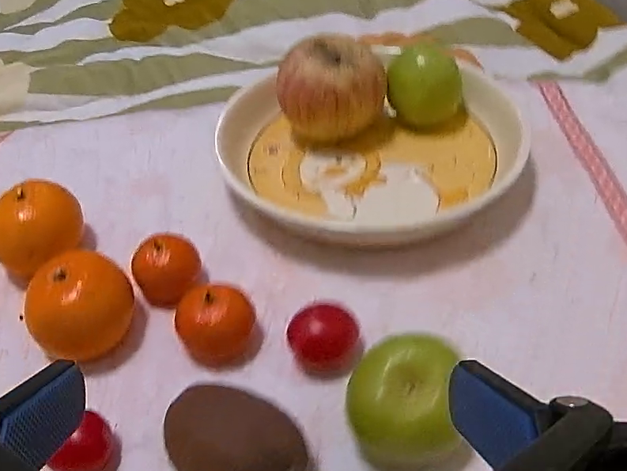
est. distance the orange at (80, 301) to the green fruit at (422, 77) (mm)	251
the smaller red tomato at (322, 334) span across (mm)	32
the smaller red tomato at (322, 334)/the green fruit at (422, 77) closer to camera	smaller red tomato
